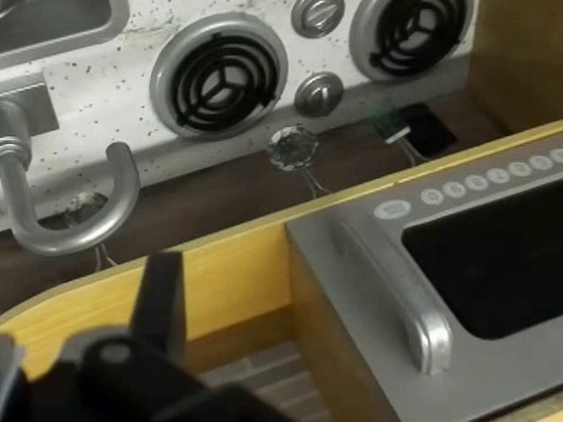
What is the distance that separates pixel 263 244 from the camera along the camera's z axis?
503 mm

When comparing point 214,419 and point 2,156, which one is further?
point 2,156

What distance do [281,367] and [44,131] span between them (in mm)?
296

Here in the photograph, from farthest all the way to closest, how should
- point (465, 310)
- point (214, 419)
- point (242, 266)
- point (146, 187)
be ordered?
1. point (146, 187)
2. point (242, 266)
3. point (465, 310)
4. point (214, 419)

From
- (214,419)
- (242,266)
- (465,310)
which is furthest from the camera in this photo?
(242,266)

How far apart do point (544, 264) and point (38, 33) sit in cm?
42.5

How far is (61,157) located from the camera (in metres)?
0.676

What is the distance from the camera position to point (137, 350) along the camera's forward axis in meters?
0.114

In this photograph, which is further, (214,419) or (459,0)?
(459,0)

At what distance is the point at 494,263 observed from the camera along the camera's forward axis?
17.43 inches

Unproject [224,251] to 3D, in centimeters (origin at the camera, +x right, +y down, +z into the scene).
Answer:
(-3.9, 2.7, 49.5)

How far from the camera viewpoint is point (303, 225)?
48.2cm

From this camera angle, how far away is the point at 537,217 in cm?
46.5

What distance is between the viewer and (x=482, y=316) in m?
0.419

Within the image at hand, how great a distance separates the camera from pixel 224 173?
2.398 ft

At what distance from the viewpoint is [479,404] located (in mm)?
384

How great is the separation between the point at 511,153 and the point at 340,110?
0.937 ft

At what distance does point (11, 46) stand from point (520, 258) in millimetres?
421

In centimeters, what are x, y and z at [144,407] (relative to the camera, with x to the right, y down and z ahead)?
(-1.8, 2.6, 9.8)

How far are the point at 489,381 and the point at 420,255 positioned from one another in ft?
0.292

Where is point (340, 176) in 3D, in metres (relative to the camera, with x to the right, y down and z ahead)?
(0.058, -0.034, 0.724)

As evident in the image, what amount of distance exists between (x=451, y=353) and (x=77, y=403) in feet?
1.062
